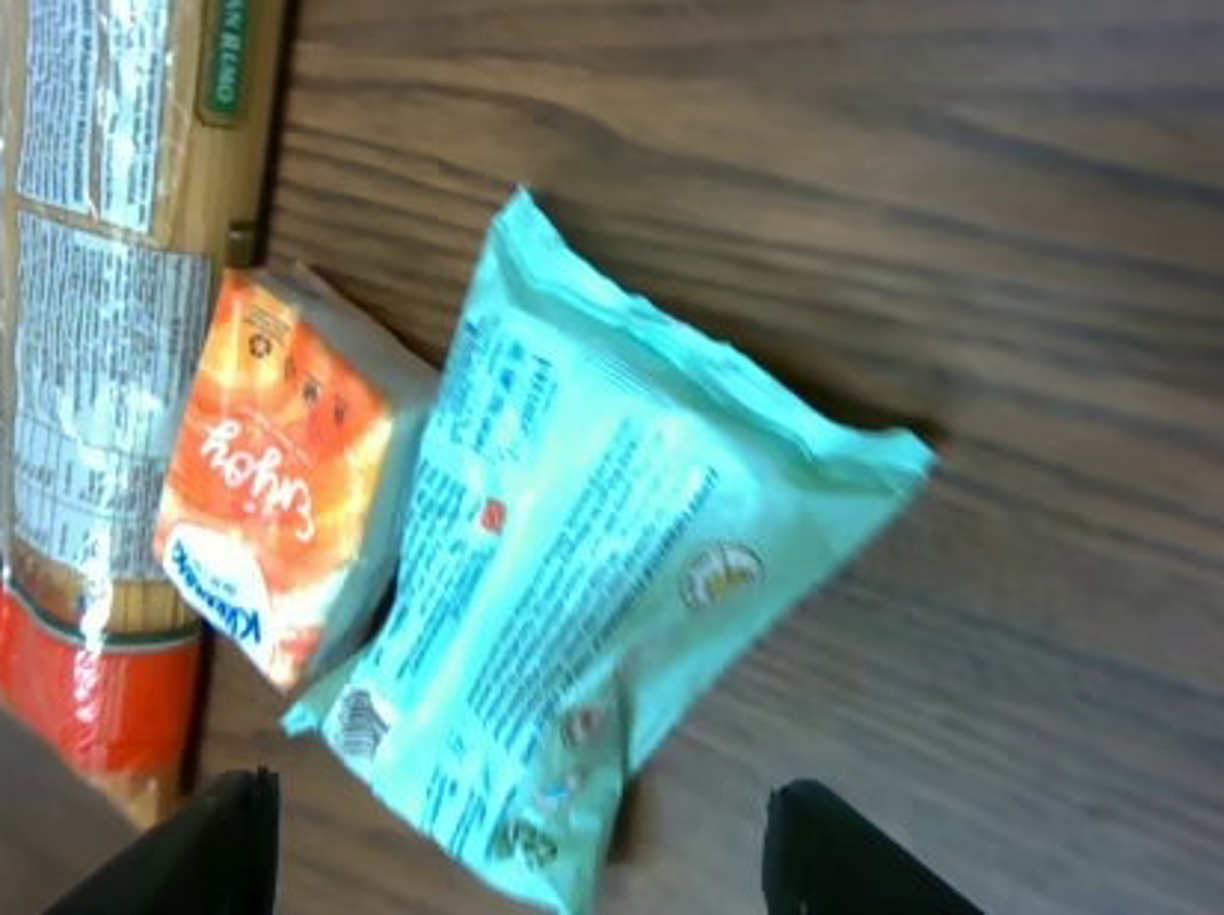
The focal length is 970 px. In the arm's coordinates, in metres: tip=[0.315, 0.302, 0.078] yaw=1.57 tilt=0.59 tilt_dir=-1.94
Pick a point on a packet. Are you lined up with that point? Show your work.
Packet: at (641, 501)
Spot straight below the gripper: (764, 605)
Error right in the picture ≈ -0.018 m
Error up in the picture ≈ 0.016 m
Picture right, in the arm's axes = (cos(yaw), sin(yaw)) = (cos(1.57), sin(1.57)) = (0.001, 1.000)
Picture up, in the arm's axes = (-sin(yaw), cos(yaw)) = (-1.000, 0.001)
Move = error right · picture right + error up · picture up = -0.018 · (0.001, 1.000) + 0.016 · (-1.000, 0.001) = (-0.016, -0.018) m
New position = tip + move = (0.315, 0.302) + (-0.016, -0.018) = (0.299, 0.284) m
Length of the move = √((-0.016)² + (-0.018)²) = 0.024 m
Lined up (within 0.02 m)? 0.024 ≥ 0.02, so no
